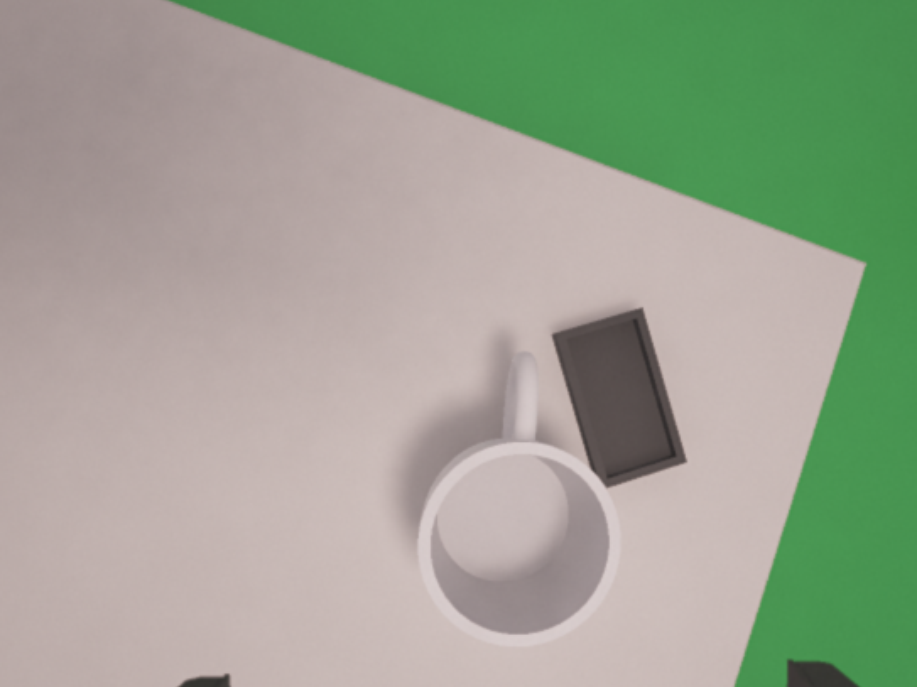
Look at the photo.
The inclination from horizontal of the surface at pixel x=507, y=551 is 0°.
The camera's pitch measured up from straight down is 4°.
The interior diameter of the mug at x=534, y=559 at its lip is 77 millimeters.
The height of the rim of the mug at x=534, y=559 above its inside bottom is 66 millimeters.
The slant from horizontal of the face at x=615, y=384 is 0°.
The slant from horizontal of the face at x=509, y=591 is 83°.
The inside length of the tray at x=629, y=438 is 74 millimeters.
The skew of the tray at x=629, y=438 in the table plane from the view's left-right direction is 74°.
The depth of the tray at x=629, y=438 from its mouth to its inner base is 8 millimeters.
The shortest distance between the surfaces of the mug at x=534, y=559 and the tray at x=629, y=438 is 11 millimeters.
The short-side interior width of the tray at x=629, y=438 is 38 millimeters.
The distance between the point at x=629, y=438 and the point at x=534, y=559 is 80 millimeters.
